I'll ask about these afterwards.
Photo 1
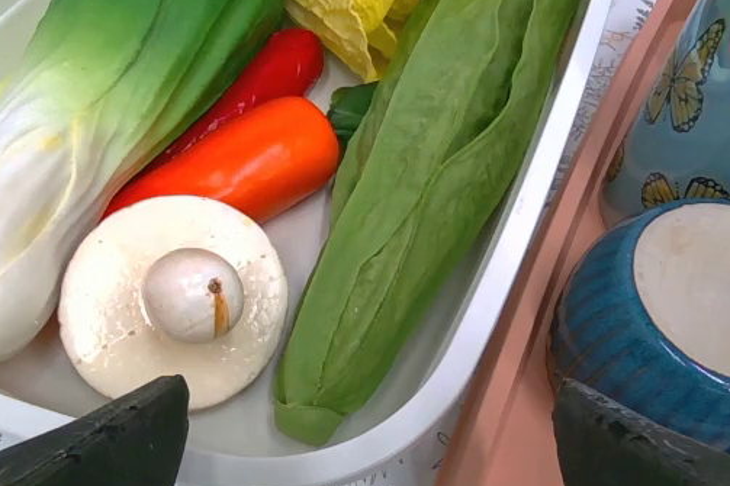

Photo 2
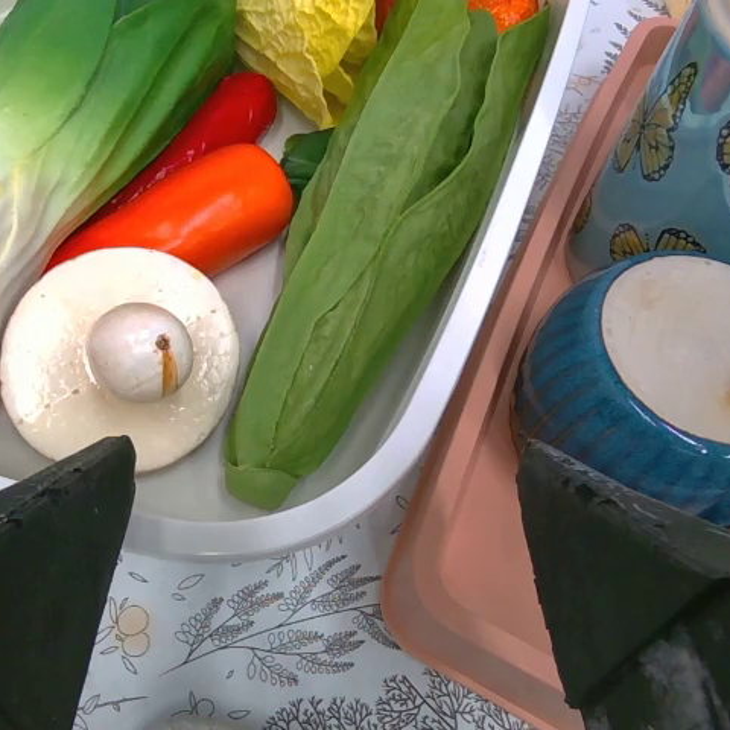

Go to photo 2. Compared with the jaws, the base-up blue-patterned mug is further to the right in the image.
